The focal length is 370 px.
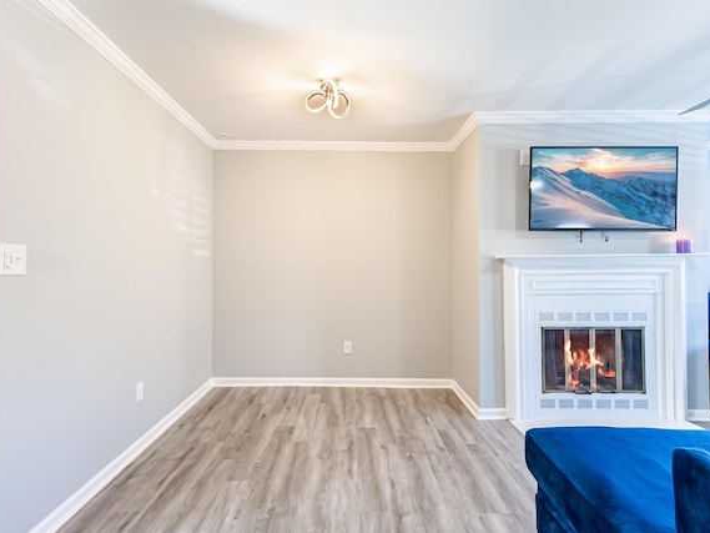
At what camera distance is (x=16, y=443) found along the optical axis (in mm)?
1502

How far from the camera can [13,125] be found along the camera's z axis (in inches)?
58.6

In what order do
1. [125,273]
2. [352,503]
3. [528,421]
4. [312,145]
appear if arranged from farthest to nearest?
1. [312,145]
2. [528,421]
3. [125,273]
4. [352,503]

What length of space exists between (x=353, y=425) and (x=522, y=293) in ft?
5.59

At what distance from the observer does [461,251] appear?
358 centimetres

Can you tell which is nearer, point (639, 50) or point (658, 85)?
point (639, 50)

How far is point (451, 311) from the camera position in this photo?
3.88m

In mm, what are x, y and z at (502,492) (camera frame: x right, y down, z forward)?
(806, 1240, 2057)

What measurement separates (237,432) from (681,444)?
8.40 ft

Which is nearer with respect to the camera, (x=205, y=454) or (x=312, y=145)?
(x=205, y=454)

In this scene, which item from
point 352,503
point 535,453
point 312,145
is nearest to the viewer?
point 535,453

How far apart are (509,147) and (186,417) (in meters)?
3.51

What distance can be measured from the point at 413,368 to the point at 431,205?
1.71 metres

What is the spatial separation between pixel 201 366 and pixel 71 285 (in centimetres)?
194

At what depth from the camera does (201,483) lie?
2095mm

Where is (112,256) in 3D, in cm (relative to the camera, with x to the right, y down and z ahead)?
(-145, -6, 218)

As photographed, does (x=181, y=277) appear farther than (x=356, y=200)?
No

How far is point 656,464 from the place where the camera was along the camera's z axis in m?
1.25

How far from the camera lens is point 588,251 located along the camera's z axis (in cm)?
310

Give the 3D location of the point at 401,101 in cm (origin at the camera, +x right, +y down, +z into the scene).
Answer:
(35, -127, 288)

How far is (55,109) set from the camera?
1.72 m

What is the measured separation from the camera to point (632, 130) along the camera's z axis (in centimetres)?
315

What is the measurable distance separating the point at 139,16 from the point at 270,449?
2.65 metres
